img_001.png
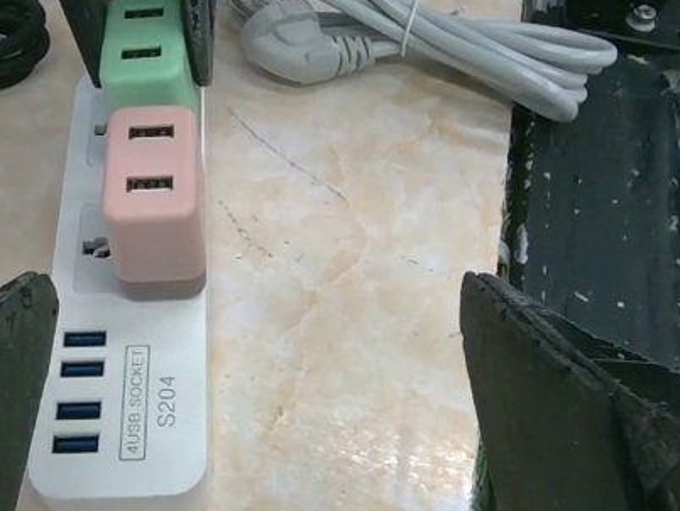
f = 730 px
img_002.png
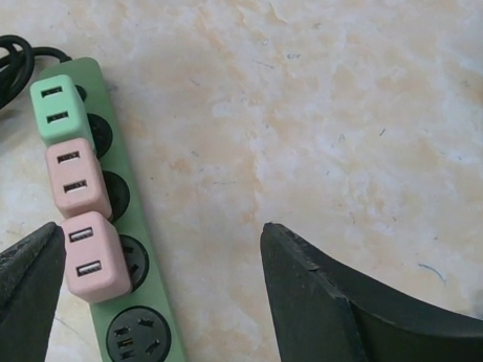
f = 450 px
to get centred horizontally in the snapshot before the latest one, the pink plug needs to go right.
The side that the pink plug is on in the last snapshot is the left.
